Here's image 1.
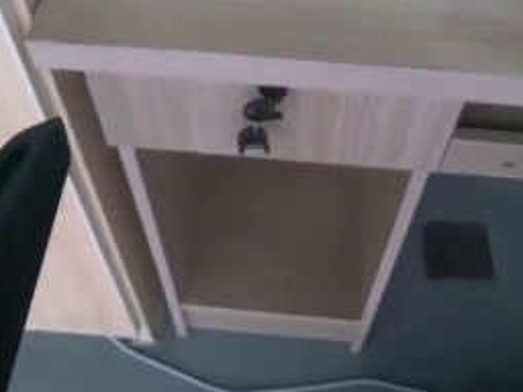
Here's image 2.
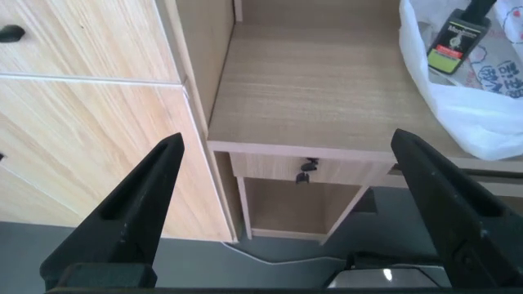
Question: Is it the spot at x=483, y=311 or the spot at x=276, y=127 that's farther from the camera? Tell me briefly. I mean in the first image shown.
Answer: The spot at x=483, y=311.

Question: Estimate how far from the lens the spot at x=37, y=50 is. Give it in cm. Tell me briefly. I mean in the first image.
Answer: Around 47.9 cm.

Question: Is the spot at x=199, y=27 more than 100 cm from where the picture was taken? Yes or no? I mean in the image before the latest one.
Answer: no

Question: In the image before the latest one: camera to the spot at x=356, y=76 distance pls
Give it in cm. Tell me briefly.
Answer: Approximately 47.0 cm.

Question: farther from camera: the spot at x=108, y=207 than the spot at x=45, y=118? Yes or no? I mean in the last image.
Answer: no

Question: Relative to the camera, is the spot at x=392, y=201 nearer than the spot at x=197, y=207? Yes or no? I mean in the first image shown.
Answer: yes

